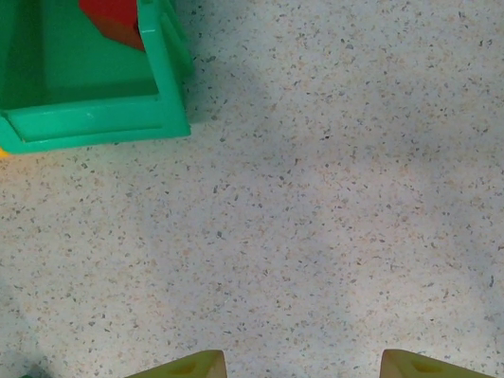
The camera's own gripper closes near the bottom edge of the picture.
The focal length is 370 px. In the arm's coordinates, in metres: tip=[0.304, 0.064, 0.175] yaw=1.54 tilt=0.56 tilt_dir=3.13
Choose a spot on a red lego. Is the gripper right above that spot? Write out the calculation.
Red lego: pixel (113, 16)
Spot straight below the gripper: (305, 305)
Offset right in the picture: about -0.122 m
Offset up in the picture: about 0.188 m
Picture right, in the arm's axes = (cos(yaw), sin(yaw)) = (cos(1.54), sin(1.54)) = (0.031, 1.000)
Picture up, in the arm's axes = (-sin(yaw), cos(yaw)) = (-1.000, 0.031)
Move = offset right * picture right + offset up * picture up = -0.122 * (0.031, 1.000) + 0.188 * (-1.000, 0.031) = (-0.192, -0.116) m
Goal = tip + move = (0.304, 0.064) + (-0.192, -0.116) = (0.112, -0.052) m
Length of the move = sqrt((-0.192)^2 + (-0.116)^2) = 0.224 m
Lined up (within 0.02 m)? 0.224 >= 0.02, so no
